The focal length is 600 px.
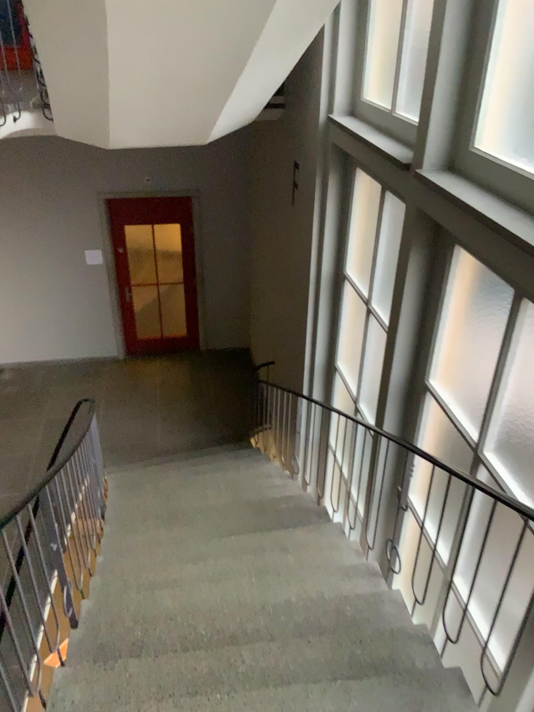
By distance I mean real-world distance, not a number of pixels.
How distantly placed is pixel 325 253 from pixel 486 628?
122 inches

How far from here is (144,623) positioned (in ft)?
9.25

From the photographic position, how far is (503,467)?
2.73 meters

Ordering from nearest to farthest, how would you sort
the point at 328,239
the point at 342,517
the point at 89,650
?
the point at 89,650, the point at 342,517, the point at 328,239

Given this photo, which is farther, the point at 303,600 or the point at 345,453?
the point at 345,453

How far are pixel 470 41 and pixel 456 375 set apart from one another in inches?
64.4

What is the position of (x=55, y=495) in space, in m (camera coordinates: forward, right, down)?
(2.89, -1.02, 0.71)

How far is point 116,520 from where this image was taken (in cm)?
450

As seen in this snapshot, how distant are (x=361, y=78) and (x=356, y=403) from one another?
2336 millimetres

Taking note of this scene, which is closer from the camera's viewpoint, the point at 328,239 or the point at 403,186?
the point at 403,186

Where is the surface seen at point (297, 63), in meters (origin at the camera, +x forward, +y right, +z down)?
(4.29, 0.23, -2.04)

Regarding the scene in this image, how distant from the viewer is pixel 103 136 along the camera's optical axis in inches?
171

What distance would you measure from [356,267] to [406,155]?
5.90ft

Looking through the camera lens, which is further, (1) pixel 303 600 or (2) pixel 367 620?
(1) pixel 303 600

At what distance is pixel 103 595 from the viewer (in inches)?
124

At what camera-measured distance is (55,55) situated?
3.20 metres

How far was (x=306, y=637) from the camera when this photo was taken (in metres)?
2.69

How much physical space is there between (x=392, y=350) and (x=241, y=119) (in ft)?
6.91

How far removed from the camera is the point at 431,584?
110 inches

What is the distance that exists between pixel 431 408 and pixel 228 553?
60.9 inches

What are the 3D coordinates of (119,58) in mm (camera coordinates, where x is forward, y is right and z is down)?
(3152, -771, -1527)

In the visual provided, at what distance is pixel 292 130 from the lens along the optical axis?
16.0ft

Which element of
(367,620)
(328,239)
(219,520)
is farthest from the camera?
(328,239)
